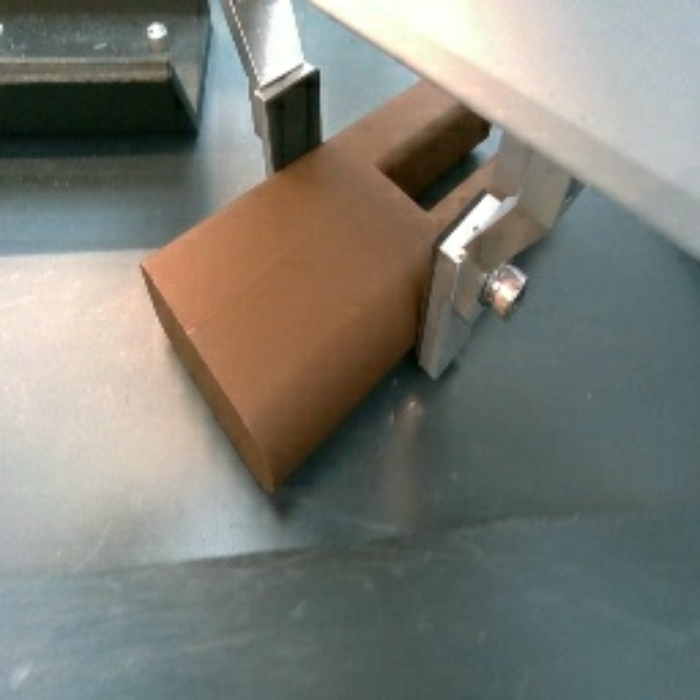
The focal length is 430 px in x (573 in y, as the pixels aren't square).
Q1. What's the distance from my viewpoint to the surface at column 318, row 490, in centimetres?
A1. about 12.2 cm

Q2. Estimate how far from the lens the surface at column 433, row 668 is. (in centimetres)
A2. about 7.3 cm

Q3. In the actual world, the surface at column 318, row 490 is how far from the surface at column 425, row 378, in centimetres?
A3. about 4.5 cm

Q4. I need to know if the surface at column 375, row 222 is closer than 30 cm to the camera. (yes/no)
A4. yes

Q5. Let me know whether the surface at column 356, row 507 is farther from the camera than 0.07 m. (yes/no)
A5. yes

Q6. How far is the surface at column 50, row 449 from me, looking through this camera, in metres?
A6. about 0.123 m

